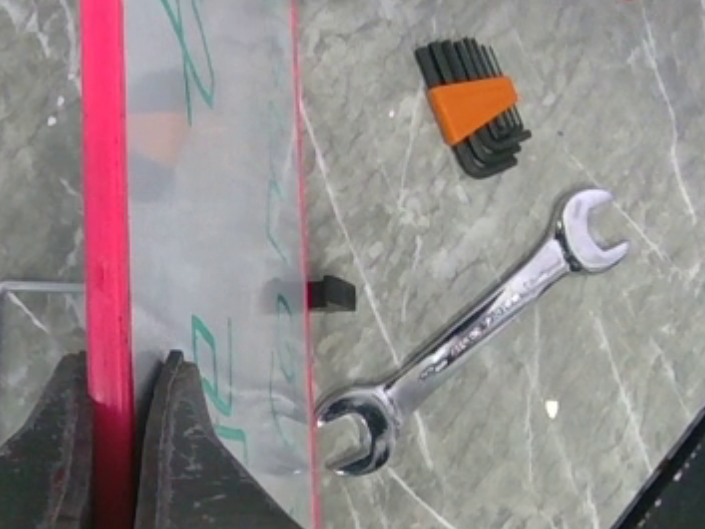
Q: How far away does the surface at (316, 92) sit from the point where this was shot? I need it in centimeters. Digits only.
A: 45.2
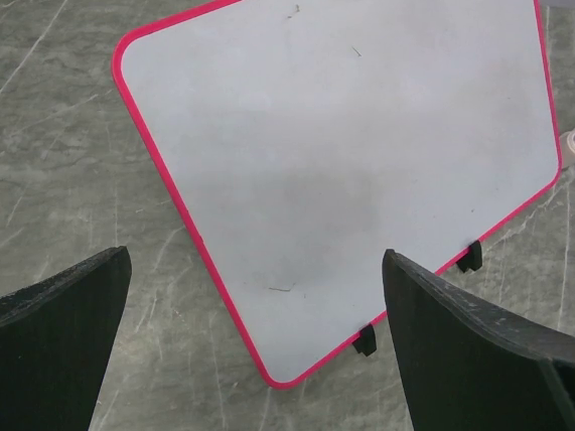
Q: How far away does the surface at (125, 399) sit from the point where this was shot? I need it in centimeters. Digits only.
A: 36.7
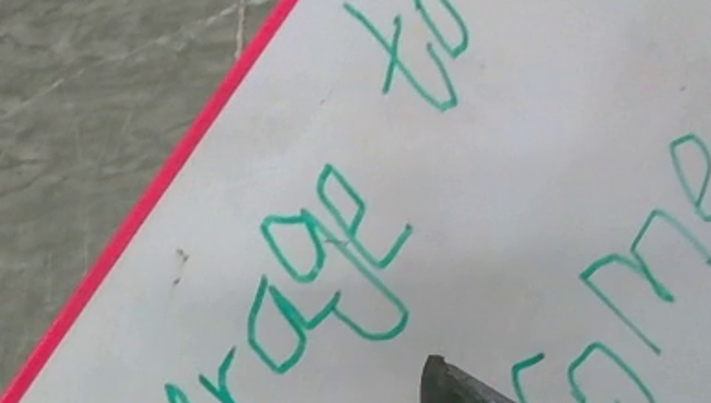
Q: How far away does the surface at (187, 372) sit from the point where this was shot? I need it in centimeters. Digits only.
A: 26.9
